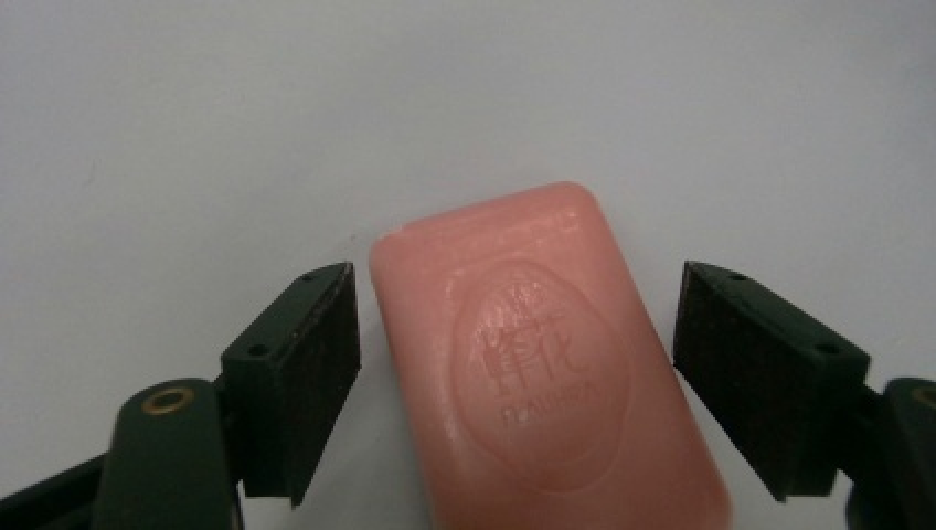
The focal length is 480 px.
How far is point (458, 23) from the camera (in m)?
0.157
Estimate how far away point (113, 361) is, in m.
0.120
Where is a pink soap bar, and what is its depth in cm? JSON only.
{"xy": [559, 444], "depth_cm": 8.5}
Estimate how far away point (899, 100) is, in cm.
14.4
